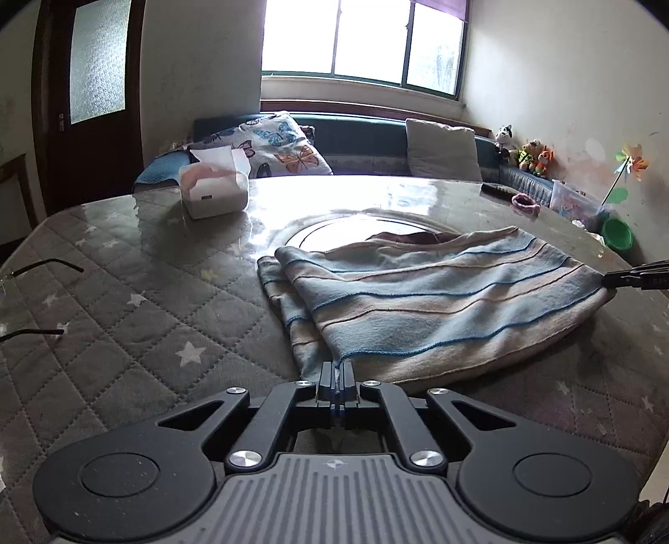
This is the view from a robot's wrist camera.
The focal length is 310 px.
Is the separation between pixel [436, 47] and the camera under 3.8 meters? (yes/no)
Yes.
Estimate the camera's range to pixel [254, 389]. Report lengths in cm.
19.4 centimeters, roughly.
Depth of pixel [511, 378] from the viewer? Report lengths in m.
0.215 meters from the camera.
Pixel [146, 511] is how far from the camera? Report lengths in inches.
1.5 inches or so.
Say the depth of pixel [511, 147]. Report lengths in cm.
Estimated at 215.4 centimeters.
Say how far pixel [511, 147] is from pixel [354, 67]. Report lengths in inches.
My estimate is 61.5 inches.
